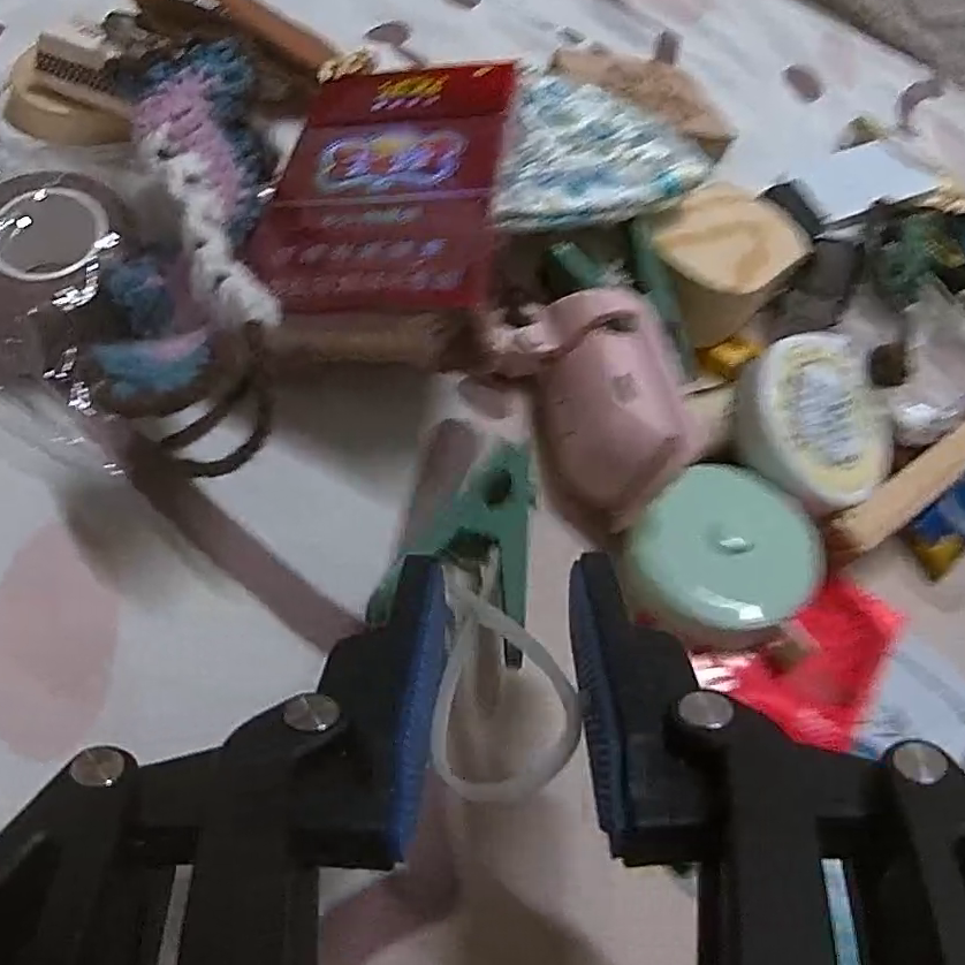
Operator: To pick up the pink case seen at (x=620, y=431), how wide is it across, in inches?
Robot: about 1.5in
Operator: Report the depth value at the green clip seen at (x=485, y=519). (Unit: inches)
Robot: about 5.5in
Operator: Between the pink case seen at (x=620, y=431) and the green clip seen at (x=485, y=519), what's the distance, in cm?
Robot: about 3.7cm
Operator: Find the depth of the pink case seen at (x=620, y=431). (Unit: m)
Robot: about 0.154m
